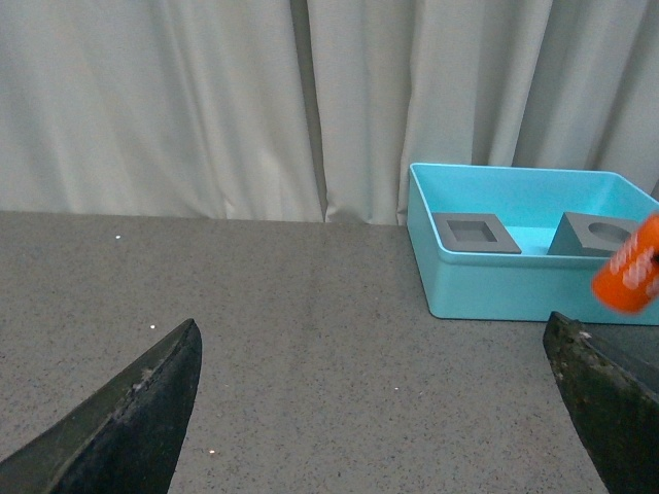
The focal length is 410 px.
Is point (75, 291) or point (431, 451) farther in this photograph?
point (75, 291)

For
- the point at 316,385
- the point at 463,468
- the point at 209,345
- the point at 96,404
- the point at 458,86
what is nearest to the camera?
the point at 96,404

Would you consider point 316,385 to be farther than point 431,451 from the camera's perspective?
Yes

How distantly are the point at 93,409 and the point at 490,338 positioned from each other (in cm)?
46.2

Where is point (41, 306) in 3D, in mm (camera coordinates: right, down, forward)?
(-345, 63, 489)

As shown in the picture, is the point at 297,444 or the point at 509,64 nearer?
the point at 297,444

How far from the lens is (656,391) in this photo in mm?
71

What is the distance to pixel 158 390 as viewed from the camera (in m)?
0.077

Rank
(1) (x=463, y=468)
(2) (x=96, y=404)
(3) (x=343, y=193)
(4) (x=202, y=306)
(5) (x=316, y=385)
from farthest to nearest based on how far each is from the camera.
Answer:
(3) (x=343, y=193)
(4) (x=202, y=306)
(5) (x=316, y=385)
(1) (x=463, y=468)
(2) (x=96, y=404)

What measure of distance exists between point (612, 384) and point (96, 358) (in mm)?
464

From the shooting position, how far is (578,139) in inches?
24.39

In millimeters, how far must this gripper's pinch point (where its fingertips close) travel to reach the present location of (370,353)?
355

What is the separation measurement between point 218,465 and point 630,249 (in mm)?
368

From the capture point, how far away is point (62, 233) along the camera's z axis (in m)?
0.626

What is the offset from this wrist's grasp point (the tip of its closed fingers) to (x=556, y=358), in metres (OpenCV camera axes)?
(0.043, 0.006, -0.007)

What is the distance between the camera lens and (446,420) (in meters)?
0.376

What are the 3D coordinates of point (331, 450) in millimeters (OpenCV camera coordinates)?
(2, 168, 350)

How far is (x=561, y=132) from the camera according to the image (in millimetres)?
605

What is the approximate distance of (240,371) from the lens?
0.419 metres

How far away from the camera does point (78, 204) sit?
66.8 cm

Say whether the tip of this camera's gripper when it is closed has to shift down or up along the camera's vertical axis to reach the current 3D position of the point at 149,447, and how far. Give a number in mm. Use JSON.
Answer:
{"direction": "down", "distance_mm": 17}

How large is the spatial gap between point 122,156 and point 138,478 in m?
0.641

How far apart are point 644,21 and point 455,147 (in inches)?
11.06

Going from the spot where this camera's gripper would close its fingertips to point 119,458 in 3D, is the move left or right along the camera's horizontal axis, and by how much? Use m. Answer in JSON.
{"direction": "left", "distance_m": 0.045}

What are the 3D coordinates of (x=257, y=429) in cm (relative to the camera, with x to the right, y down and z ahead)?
(-6.3, 15.7, 36.5)

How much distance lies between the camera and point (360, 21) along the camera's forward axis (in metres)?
0.508

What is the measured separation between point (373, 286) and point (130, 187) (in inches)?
16.41
